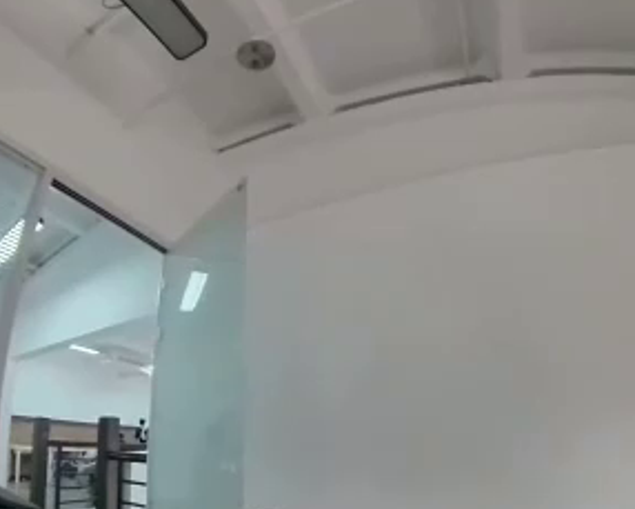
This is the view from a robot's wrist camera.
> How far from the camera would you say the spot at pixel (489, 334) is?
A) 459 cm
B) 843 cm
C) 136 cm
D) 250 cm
C
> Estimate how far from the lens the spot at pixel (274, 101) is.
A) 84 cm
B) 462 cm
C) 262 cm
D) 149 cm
C
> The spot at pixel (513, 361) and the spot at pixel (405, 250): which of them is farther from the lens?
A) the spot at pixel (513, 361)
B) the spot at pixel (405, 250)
B
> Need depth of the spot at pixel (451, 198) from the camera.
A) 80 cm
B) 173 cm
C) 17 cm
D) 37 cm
B
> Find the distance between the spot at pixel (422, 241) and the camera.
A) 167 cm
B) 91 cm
A
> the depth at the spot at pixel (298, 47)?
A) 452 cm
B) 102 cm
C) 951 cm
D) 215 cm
D
